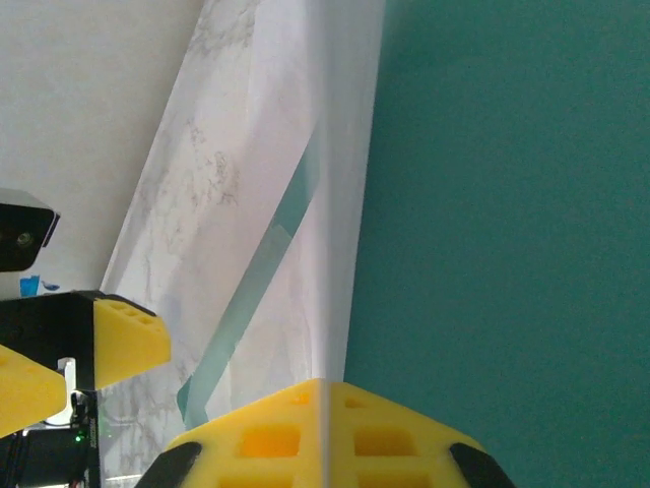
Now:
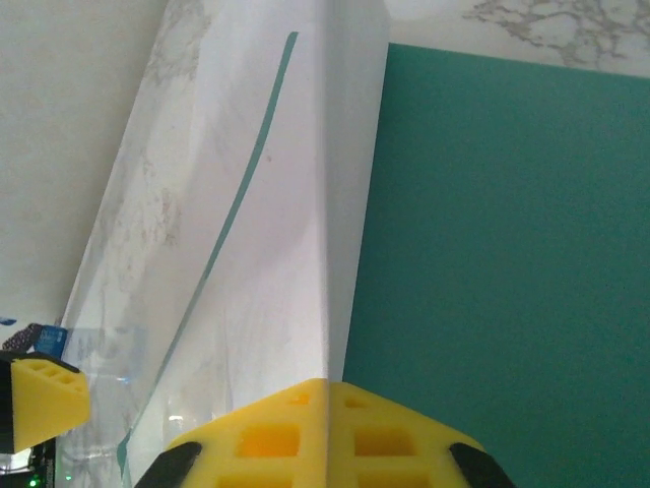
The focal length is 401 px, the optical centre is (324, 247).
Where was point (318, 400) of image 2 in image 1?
on the gripper
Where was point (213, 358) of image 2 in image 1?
[286, 300]
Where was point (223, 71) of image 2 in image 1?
[286, 33]
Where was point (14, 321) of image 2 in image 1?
[57, 287]
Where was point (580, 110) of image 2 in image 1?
out of view
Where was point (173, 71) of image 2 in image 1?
[223, 41]
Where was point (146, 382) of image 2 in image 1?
[205, 334]
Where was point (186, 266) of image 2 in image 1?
[248, 220]
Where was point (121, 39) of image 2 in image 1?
[165, 13]
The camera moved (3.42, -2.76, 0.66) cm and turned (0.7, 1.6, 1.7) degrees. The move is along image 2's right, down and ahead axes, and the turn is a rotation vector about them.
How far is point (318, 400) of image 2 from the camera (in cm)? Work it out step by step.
Same point in image 1: it moves with the camera, so can't triangulate
Depth ≈ 7.9 cm
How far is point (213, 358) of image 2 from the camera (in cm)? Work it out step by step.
Same point in image 1: (286, 300)
Lens distortion: small
With the camera's turn undone = (286, 300) rotated by (-0.7, -1.6, -1.7) degrees = (276, 306)
Shift in x = 276 - 213 = 63 px
Pixels from centre = 276 - 324 = -48 px
Depth = (focal length * move right - pixels from centre * move ahead) / shift = (401 * 3.42 - (-48) * 0.66) / 63 = (1371.42 - (-31.68)) / 63 = 1403.1 / 63 = 22.3 cm
